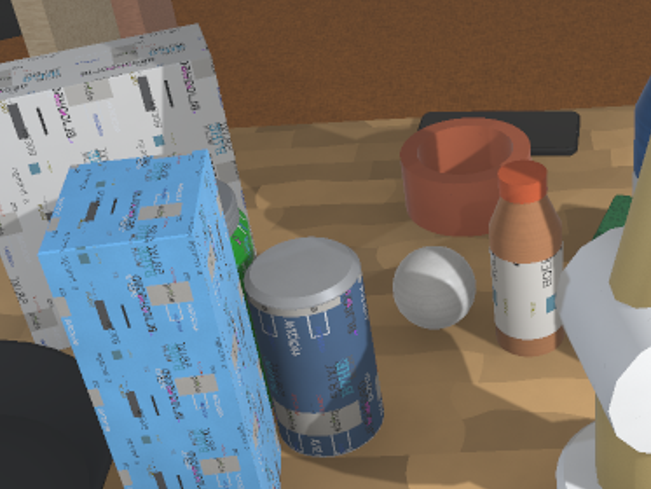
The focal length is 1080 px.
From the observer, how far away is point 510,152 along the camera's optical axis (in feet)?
2.807

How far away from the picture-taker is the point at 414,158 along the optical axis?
0.843 meters

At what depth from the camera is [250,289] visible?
0.607 m

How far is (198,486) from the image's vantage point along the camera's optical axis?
574 mm

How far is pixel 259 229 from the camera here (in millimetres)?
879

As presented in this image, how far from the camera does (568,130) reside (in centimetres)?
92.5

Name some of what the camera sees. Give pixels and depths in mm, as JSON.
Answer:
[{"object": "bottle", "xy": [526, 261], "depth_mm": 660}]

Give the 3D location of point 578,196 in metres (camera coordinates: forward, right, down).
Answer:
(0.852, 0.202, -0.039)

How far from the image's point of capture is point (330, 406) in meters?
0.630

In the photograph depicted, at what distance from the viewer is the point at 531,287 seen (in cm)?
67.1

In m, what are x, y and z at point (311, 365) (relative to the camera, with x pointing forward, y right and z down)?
(0.612, -0.008, 0.068)
